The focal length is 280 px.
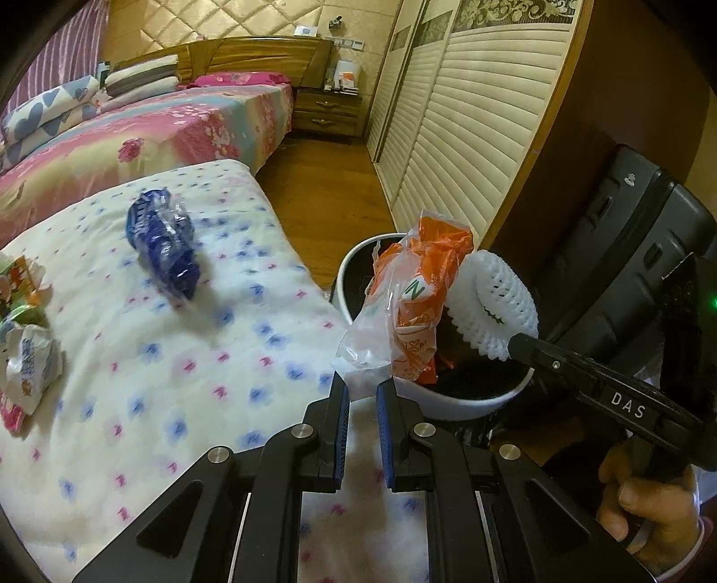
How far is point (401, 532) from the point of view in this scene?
94 mm

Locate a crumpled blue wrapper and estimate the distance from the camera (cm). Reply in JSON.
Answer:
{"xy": [164, 245], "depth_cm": 13.1}

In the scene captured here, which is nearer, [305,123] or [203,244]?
[203,244]

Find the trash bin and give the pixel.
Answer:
[466, 406]

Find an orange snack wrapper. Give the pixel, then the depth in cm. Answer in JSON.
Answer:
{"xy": [421, 310], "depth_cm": 11.3}

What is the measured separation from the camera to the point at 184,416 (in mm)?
111

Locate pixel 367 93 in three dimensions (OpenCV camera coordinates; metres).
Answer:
(0.017, -1.431, 1.460)

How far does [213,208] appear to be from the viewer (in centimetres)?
21.7

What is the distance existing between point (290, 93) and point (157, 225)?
1733 millimetres

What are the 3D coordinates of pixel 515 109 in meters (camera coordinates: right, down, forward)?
(0.313, -0.408, 0.404)

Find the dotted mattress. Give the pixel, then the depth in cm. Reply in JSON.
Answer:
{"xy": [179, 359], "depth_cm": 13.4}

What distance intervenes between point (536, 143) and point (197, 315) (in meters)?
0.57

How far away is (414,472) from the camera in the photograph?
2.56 inches

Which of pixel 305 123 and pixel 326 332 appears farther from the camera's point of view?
pixel 305 123

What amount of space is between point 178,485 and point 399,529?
0.10 metres

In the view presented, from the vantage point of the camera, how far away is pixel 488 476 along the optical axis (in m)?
0.06

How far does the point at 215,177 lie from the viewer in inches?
10.04

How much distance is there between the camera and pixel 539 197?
18.24 inches

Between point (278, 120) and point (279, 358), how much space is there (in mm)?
1375

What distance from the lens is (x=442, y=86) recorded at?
2.284 ft

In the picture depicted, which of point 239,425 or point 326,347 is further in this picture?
point 326,347
